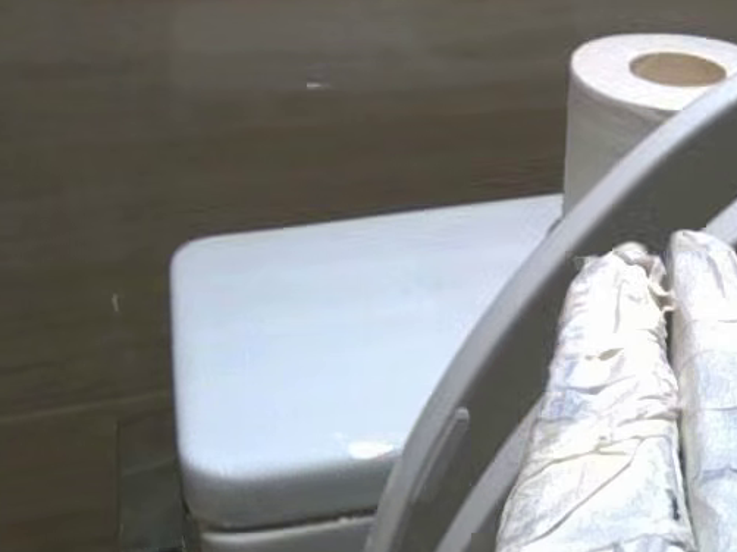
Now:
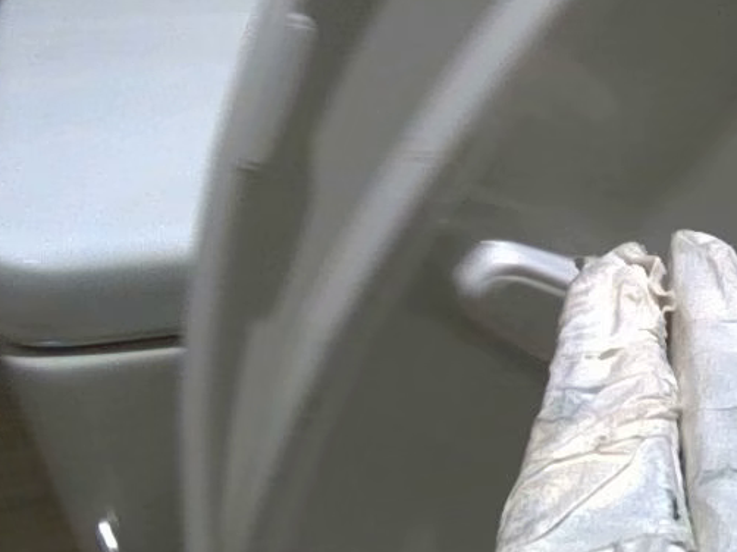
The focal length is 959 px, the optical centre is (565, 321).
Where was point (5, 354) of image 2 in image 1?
[204, 532]
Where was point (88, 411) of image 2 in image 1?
out of view
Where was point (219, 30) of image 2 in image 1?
[338, 274]
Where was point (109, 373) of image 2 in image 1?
[277, 543]
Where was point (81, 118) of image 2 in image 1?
[252, 355]
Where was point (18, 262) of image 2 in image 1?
[224, 470]
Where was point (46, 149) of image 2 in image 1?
[232, 382]
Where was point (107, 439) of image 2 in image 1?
out of view
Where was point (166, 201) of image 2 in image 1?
[319, 421]
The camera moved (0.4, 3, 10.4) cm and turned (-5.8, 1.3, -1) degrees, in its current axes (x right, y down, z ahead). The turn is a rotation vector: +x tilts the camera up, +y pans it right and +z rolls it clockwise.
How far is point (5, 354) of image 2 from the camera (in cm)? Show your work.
Match in image 1: (204, 532)
Lens distortion: small
Without the rotation = (204, 532) rotated by (5.8, -1.3, 1) degrees = (182, 427)
Parallax in x = 182 − 5 = 177 px
Pixels from centre = 182 − 565 = -383 px
Depth = (focal length × move right − pixels from centre × move ahead) / parallax = (959 × 0.4 − (-383) × 10.4) / 177 = (383.6 − (-3983.2)) / 177 = 4366.8 / 177 = 24.7 cm
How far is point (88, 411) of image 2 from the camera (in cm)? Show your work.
Match in image 1: out of view, so can't triangulate
Depth by eye ≈ 24.6 cm
